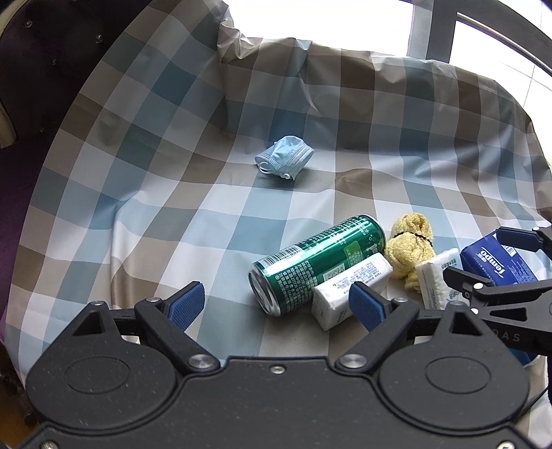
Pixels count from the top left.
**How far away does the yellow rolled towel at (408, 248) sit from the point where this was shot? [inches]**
9.6 in from the camera.

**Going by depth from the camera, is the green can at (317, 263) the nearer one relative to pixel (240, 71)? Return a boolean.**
true

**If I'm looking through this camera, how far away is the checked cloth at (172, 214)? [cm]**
Estimated at 35.1 cm.

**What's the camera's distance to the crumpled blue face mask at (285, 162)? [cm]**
That's 37.8 cm.

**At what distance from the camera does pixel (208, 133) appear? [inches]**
Depth: 17.5 in.

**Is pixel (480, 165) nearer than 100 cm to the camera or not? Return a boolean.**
true

